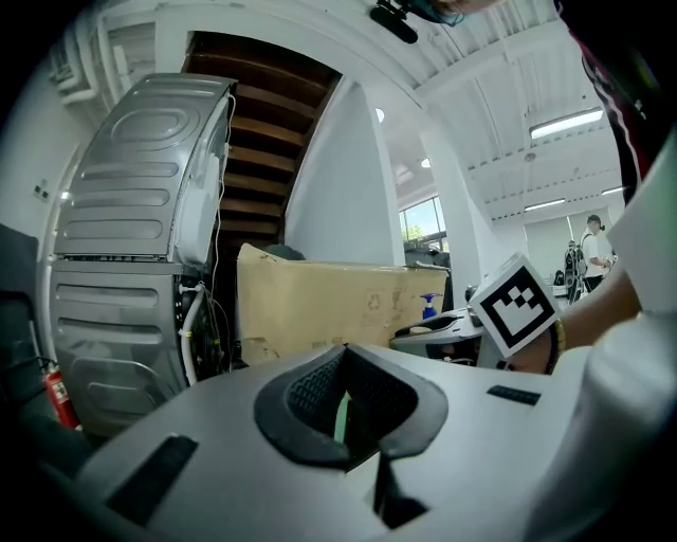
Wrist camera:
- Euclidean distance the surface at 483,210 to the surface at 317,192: 4.8 m
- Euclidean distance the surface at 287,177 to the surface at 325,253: 1.0 m
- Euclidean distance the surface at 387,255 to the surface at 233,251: 1.9 m
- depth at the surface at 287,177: 1.5 m
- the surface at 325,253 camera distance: 1.2 m
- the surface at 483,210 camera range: 3.4 m
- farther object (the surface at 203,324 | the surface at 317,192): The surface at 317,192
